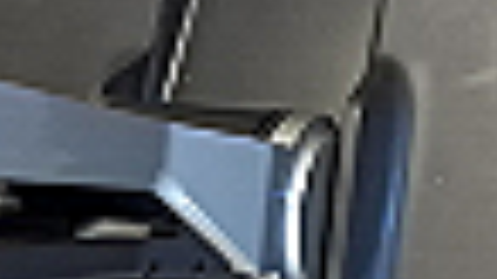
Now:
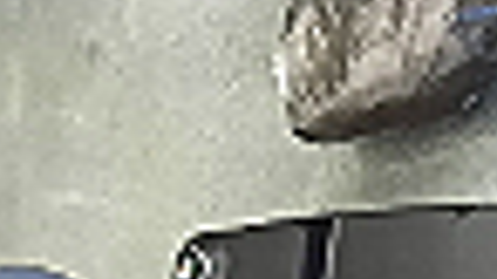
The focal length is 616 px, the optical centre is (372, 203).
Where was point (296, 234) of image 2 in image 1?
out of view
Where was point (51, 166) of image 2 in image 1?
out of view
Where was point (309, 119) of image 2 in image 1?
out of view
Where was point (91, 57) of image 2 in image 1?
out of view
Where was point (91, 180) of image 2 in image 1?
out of view
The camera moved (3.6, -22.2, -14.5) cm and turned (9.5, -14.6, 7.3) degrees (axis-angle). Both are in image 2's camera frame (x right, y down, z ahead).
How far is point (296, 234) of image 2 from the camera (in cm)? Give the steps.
Same point in image 1: out of view, so can't triangulate
Estimated depth ≈ 73.5 cm
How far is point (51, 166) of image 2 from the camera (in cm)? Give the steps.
Same point in image 1: out of view, so can't triangulate
Estimated depth ≈ 150.9 cm
